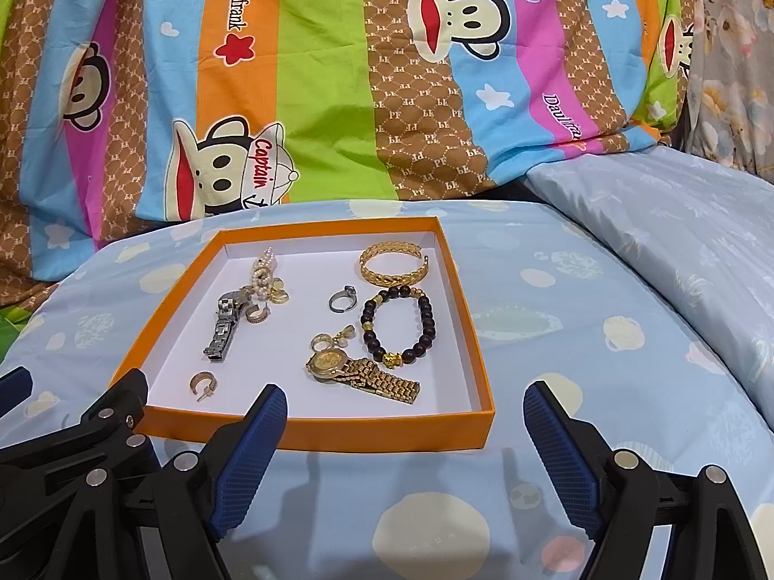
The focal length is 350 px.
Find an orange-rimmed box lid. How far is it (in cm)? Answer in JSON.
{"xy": [266, 362], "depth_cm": 20.4}
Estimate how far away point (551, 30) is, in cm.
50.2
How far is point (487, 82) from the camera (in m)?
0.51
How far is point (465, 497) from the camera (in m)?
0.14
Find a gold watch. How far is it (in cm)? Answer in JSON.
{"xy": [329, 365], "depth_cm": 19.3}
